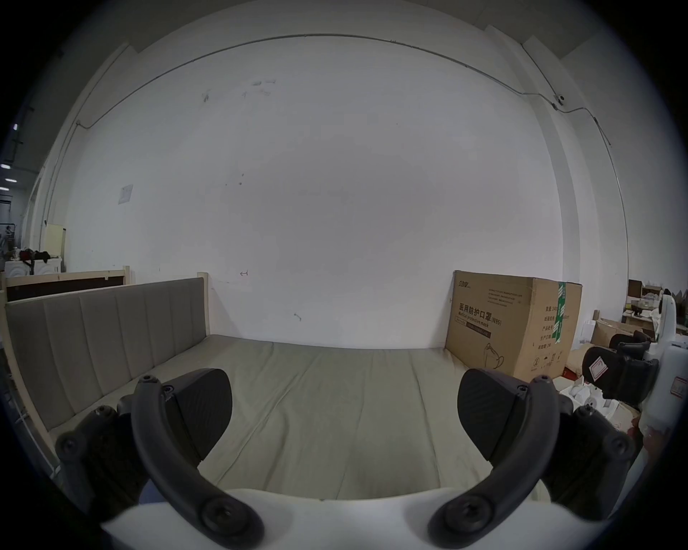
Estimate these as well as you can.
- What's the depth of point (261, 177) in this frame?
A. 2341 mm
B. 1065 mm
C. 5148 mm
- B.
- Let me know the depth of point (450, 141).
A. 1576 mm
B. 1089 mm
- B.
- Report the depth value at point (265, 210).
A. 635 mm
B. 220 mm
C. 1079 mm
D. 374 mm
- C.
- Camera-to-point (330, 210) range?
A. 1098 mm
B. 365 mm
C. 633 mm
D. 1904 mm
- A.
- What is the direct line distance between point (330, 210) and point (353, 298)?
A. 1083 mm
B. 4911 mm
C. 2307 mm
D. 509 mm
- D.
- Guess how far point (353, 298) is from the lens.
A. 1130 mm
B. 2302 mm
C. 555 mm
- A.
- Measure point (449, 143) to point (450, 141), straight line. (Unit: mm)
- 17 mm
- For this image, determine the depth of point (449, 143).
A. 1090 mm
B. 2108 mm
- A.
